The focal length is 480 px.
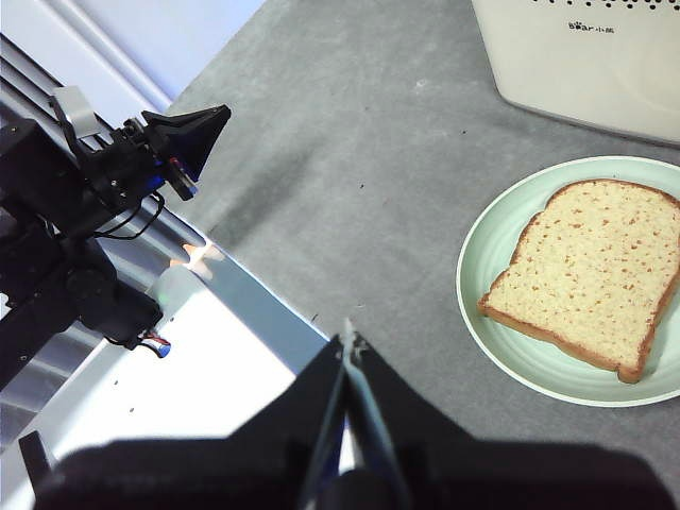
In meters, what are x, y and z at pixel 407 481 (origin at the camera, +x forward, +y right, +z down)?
(0.068, 0.008, 0.033)

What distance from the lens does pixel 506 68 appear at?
421mm

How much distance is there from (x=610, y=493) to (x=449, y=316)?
356 mm

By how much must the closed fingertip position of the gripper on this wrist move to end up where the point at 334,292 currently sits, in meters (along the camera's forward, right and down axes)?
(0.338, -0.014, 0.013)

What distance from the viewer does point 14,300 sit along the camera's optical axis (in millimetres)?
409

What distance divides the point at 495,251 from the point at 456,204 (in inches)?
2.79

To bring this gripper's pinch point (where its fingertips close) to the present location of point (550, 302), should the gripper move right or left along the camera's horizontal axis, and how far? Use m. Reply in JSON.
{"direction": "right", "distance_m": 0.147}

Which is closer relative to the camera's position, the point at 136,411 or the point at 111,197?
the point at 111,197

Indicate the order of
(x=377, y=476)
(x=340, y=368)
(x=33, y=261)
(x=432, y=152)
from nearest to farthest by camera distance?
(x=377, y=476) → (x=340, y=368) → (x=33, y=261) → (x=432, y=152)

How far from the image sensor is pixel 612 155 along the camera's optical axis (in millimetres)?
407

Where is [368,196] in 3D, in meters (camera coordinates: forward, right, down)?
(0.513, 0.021, -0.062)

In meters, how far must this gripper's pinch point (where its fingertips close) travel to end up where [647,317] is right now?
0.27

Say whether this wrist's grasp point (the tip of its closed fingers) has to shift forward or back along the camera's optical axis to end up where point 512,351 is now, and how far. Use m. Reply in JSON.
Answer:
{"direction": "forward", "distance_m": 0.222}

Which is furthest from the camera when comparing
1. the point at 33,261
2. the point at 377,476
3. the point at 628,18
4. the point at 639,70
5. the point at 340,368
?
the point at 33,261

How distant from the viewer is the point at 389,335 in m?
0.42

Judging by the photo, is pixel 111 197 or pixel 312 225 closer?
pixel 111 197

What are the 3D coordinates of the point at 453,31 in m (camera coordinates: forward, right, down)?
(0.578, 0.125, -0.267)

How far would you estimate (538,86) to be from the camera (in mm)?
411

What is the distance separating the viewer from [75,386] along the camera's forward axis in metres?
0.58

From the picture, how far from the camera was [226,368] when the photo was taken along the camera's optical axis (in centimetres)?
49.1

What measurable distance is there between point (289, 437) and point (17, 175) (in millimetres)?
379

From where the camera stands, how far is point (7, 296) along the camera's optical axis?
42.0cm

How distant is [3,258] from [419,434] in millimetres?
419

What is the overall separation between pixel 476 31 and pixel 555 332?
1.256 ft

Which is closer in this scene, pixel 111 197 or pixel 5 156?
pixel 5 156

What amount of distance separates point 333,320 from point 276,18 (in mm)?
578

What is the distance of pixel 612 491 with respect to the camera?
54mm
